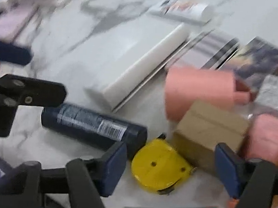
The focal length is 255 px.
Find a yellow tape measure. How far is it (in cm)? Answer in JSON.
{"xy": [160, 169], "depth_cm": 23.5}
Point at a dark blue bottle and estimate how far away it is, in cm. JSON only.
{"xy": [93, 122], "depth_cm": 26.4}
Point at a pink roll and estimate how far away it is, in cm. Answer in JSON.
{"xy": [196, 90], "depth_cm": 25.4}
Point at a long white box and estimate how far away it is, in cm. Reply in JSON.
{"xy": [137, 66], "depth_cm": 30.3}
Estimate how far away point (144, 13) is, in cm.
45.0
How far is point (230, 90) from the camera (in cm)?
25.0
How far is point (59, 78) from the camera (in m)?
0.36
